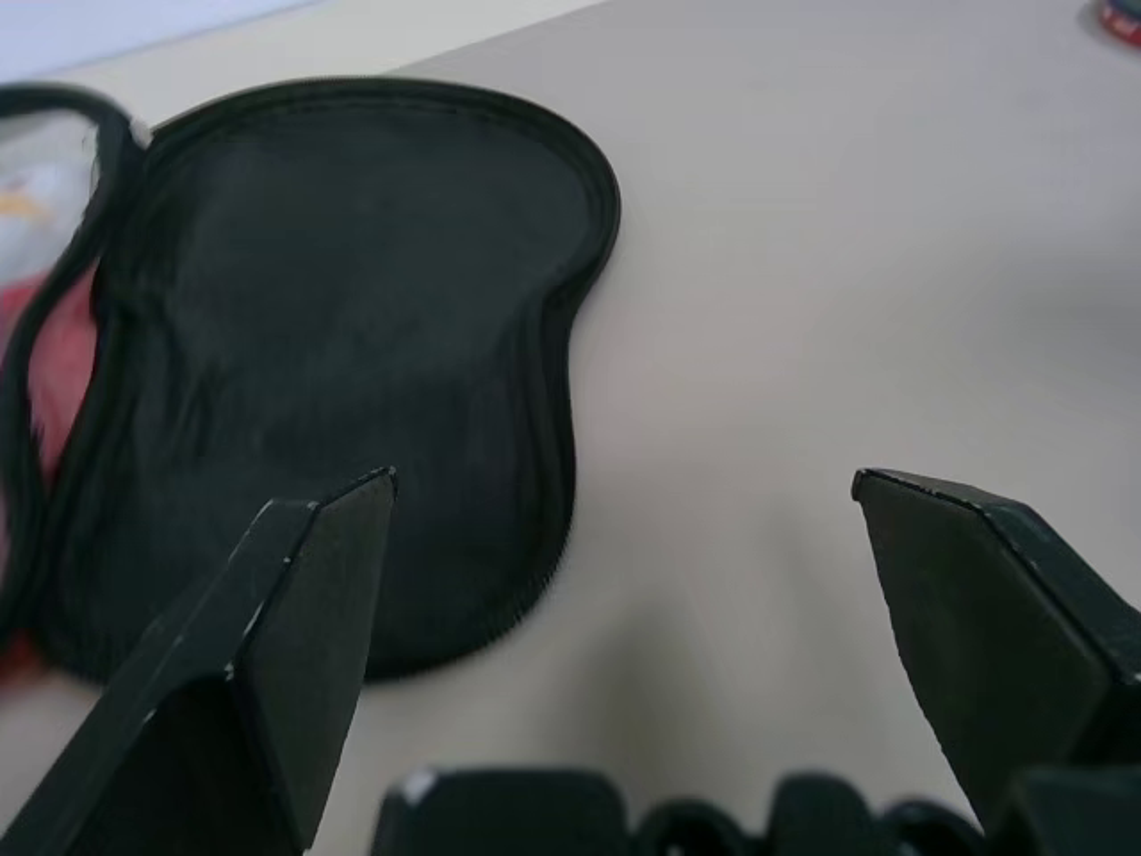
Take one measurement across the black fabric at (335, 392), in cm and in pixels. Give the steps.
Real size ~ 13.1 cm
Opposite edges: (98, 354), (572, 430)
Apparent size = sqrt((572 - 98)**2 + (430 - 354)**2) = 480 px
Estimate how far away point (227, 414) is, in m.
0.183
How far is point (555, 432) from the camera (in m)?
0.176
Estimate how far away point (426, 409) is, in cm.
18.2
